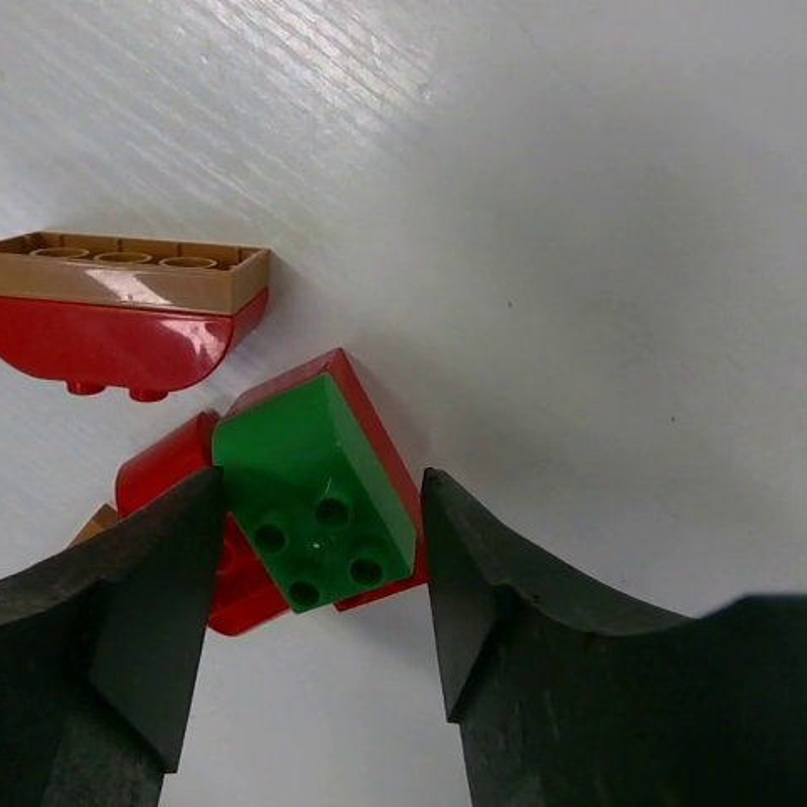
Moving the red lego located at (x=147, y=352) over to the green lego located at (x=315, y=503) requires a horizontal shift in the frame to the right.
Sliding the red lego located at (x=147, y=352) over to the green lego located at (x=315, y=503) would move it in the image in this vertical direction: down.
